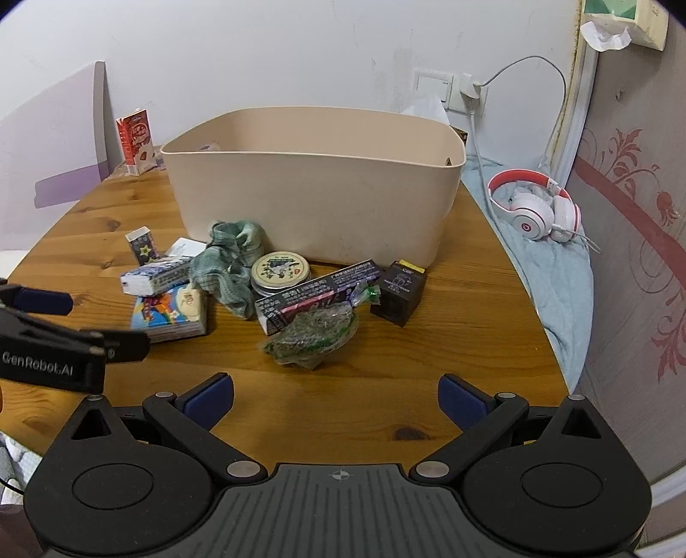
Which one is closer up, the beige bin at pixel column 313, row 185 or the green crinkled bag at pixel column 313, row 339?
the green crinkled bag
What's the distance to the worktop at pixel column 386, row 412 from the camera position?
0.206 m
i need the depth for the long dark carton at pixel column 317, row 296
0.250 m
